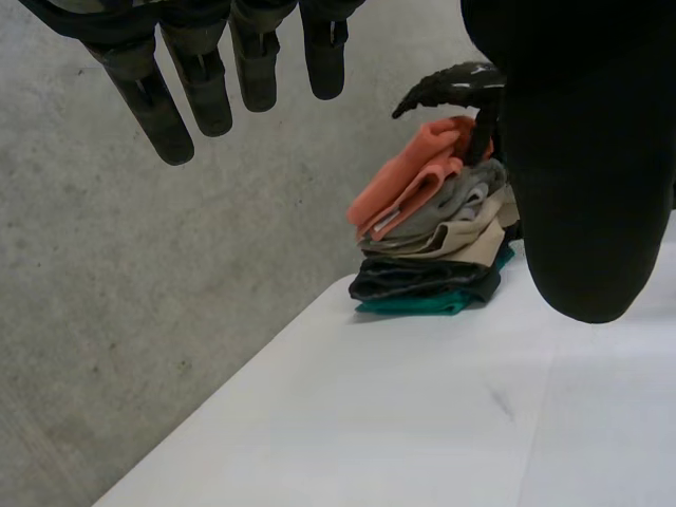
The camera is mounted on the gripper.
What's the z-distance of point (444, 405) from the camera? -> 435 millimetres
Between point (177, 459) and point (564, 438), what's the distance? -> 488 millimetres
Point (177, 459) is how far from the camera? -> 570 millimetres
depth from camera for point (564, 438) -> 337 millimetres
